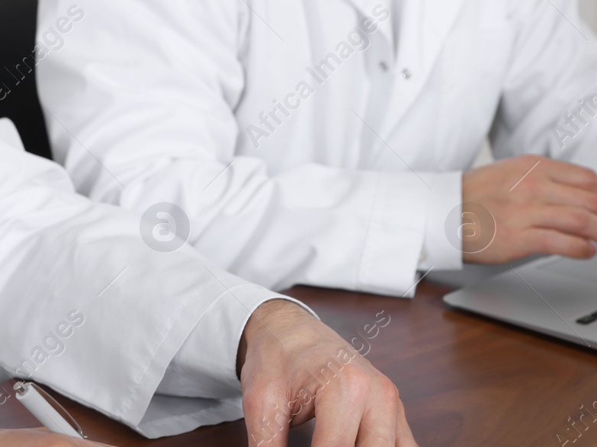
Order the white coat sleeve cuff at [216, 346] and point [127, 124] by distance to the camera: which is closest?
the white coat sleeve cuff at [216, 346]
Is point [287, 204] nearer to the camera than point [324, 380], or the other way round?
point [324, 380]
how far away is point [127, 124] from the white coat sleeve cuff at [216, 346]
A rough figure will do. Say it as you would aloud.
thirty-seven centimetres
